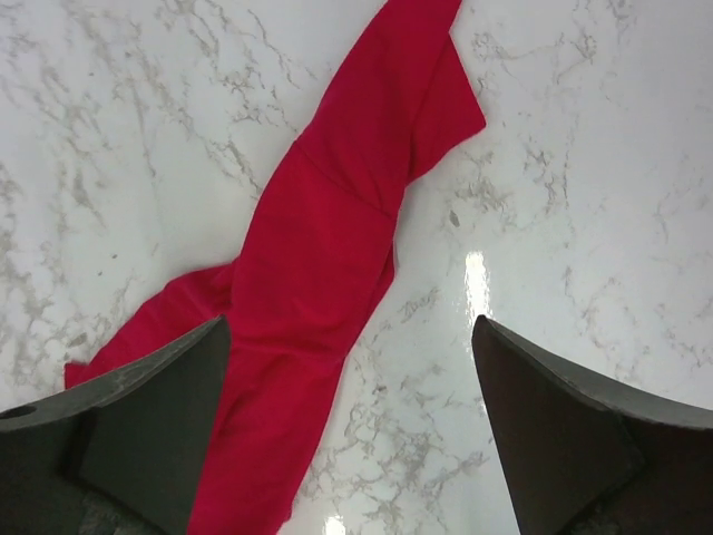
- sideways offset of the soft crimson red cloth t-shirt located at (x=298, y=295) from fingertips (mm; use signs: + is right): -39
- jaw tips to the soft crimson red cloth t-shirt located at (x=298, y=295) forward along the tool axis (mm): 115
